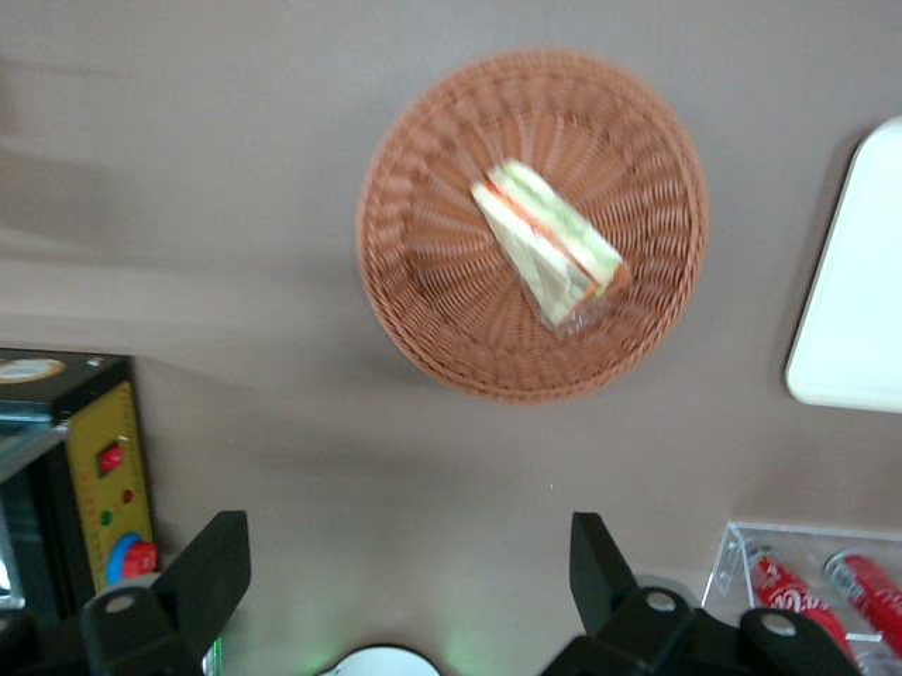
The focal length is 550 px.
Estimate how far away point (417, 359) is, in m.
0.491
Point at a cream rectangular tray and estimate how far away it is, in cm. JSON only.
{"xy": [854, 296], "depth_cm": 51.7}
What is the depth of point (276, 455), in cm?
58.4
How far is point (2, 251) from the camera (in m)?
0.517
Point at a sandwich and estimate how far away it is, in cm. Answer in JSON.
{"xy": [550, 247], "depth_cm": 41.0}
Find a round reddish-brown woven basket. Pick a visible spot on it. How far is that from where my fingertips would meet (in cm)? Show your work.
Where the fingertips would meet: at (414, 520), depth ~ 16.3 cm
Round reddish-brown woven basket: at (423, 266), depth ~ 50.5 cm
Ahead = object depth - fingertip depth = 50.5 - 16.3 = 34.2 cm
Right of the fingertips ~ -1.7 cm
Down from the fingertips ~ -12.5 cm
Straight-line distance = sqrt(ahead**2 + right**2 + down**2) = sqrt(34.2**2 + (-1.7)**2 + (-12.5)**2) = 36.5 cm
